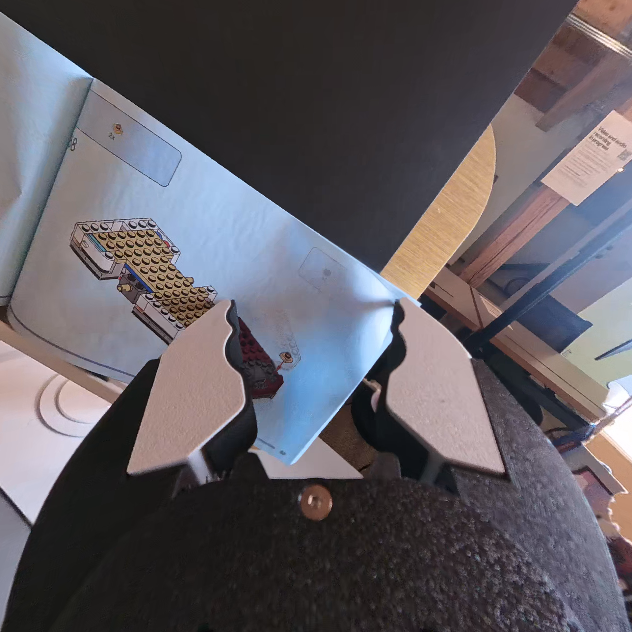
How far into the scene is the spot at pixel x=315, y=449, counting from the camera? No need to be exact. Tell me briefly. The spot at pixel x=315, y=449 sits about 0.37 metres away.
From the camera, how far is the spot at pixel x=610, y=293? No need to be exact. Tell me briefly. 3.25 metres from the camera.
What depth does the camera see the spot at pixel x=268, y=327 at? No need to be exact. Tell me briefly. 0.14 metres.
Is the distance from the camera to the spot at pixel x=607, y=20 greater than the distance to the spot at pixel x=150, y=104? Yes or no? yes
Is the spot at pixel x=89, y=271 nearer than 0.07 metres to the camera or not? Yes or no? no
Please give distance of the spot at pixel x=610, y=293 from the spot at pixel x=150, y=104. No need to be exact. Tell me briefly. I get 4.84 metres.
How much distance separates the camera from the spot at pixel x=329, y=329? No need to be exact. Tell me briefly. Estimated at 0.14 metres.
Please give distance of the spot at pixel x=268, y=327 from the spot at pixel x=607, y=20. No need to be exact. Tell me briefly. Estimated: 4.61 metres.
